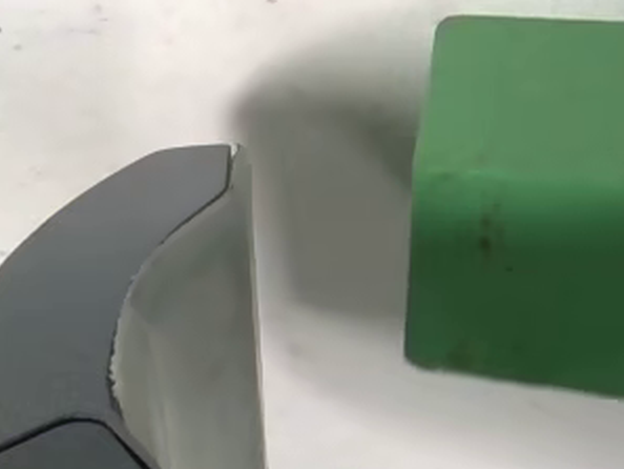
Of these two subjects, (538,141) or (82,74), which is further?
(82,74)

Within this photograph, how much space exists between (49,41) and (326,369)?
0.099 meters

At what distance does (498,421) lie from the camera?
0.649 feet

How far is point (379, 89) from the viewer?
0.142 m

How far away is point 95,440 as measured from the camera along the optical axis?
0.233ft

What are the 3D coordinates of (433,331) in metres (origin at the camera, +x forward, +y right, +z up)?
(0.122, 0.018, -0.014)

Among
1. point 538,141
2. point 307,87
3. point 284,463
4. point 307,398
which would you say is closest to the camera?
point 538,141

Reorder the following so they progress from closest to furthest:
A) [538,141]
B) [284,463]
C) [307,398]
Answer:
[538,141], [307,398], [284,463]

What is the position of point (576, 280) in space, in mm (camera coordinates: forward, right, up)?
(110, 34, -6)

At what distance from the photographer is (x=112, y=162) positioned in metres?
0.166

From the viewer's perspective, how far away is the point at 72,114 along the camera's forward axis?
15.9 cm

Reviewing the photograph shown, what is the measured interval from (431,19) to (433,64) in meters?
0.014

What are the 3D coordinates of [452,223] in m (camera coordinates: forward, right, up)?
(0.108, 0.018, 0.001)

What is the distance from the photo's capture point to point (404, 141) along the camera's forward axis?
14.9cm

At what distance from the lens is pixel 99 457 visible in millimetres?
70

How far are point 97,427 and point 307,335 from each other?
4.70 inches

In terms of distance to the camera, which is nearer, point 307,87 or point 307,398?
point 307,87

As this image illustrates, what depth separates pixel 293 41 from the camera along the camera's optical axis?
0.456 ft

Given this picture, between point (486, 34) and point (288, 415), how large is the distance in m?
0.121

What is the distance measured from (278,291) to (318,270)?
1.2 cm

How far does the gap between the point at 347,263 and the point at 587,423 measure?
6.9 centimetres

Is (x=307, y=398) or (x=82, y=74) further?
(x=307, y=398)

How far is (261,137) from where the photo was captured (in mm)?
155
